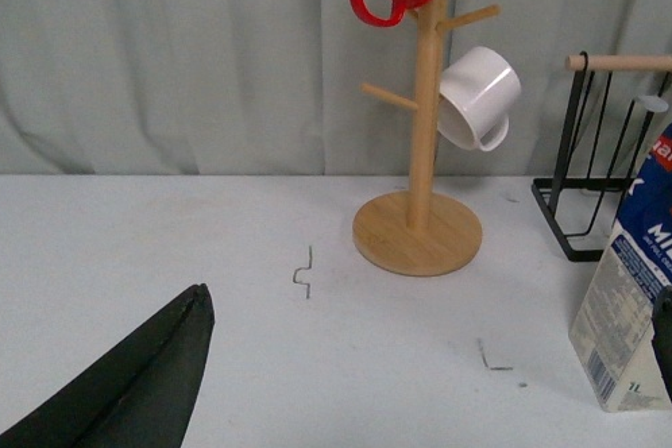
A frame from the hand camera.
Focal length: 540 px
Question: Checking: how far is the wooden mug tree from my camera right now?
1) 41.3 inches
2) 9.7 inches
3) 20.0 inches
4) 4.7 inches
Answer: 3

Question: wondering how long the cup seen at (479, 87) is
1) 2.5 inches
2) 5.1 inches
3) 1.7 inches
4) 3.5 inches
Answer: 4

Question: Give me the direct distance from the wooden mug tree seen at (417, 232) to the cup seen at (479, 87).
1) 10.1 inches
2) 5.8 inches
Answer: 2

